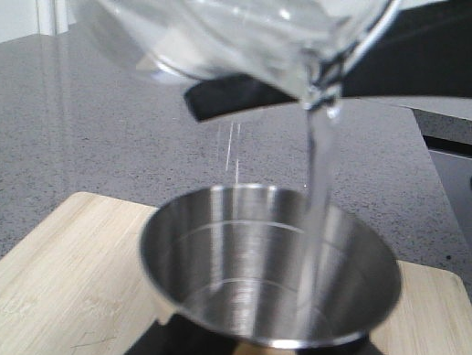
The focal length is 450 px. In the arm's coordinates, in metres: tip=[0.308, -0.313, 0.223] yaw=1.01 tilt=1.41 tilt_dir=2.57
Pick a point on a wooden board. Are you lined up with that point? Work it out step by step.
Wooden board: at (63, 306)
Going straight down, the gripper lands at: (251, 329)
Offset right in the picture ≈ -0.089 m
Offset up in the picture ≈ 0.093 m
Picture right, in the arm's axes = (cos(yaw), sin(yaw)) = (cos(1.01), sin(1.01)) = (0.532, 0.847)
Picture up, in the arm's axes = (-sin(yaw), cos(yaw)) = (-0.847, 0.532)
Move = offset right × picture right + offset up × picture up = -0.089 × (0.532, 0.847) + 0.093 × (-0.847, 0.532) = (-0.126, -0.026) m
New position = tip + move = (0.308, -0.313) + (-0.126, -0.026) = (0.182, -0.339) m
Distance to move = √((-0.126)² + (-0.026)²) = 0.129 m
Lined up (within 0.02 m)? 0.129 ≥ 0.02, so no
